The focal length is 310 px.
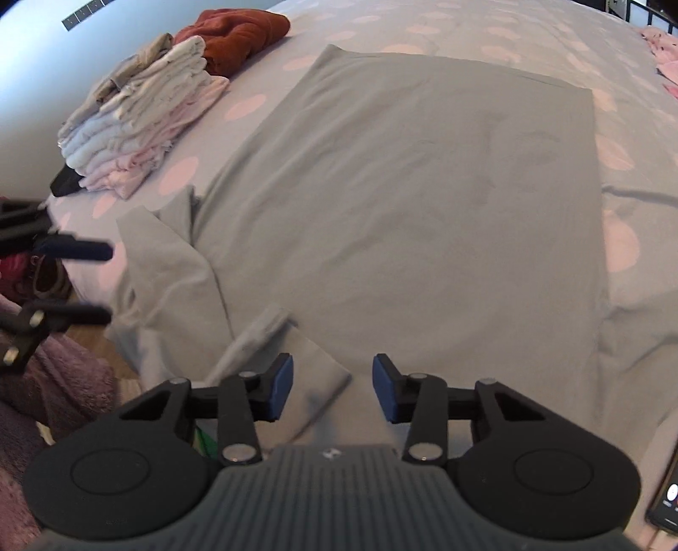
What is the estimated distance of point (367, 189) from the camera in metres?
0.28

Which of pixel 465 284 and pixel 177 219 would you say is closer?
pixel 465 284

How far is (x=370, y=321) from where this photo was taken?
21.8cm

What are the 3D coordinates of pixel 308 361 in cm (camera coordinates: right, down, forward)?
(-1.8, 5.4, 21.5)

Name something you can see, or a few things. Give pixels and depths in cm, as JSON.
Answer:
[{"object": "grey shirt", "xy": [406, 204], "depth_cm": 26.0}, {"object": "bed", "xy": [466, 38], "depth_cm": 43.1}, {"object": "rust-coloured garment", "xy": [237, 34], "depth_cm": 48.1}]

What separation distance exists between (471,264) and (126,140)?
48.3 cm

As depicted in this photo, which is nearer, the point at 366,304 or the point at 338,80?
the point at 366,304

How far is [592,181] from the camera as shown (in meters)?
0.22

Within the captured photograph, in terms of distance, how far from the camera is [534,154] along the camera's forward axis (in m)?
0.26

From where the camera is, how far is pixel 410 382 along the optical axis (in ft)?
0.31

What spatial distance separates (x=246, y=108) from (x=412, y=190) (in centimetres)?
31.8

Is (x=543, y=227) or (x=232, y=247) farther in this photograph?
(x=232, y=247)

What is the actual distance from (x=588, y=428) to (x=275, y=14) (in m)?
0.87

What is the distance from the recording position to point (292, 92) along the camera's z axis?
0.41 metres

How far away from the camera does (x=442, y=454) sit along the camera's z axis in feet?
0.18

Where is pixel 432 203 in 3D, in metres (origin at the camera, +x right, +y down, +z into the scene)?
(0.083, -0.068, 0.254)

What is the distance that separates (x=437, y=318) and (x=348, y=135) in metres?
0.23

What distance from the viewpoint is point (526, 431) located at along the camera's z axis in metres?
0.06
